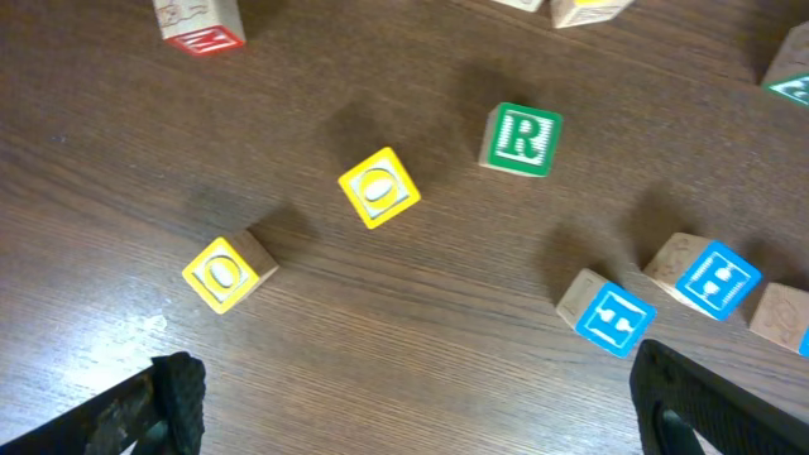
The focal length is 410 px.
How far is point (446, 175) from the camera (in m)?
0.229
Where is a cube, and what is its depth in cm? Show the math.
Pixel: (604, 314)
Opposite edges: (589, 339), (620, 288)
Apparent size = √((620 - 589)² + (339 - 288)²) = 60 px
Real size ≈ 2.9 cm
Depth = focal length × real size / apparent size = 410 × 2.9 / 60 = 19.8 cm
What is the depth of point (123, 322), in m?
0.250
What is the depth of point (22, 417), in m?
0.262
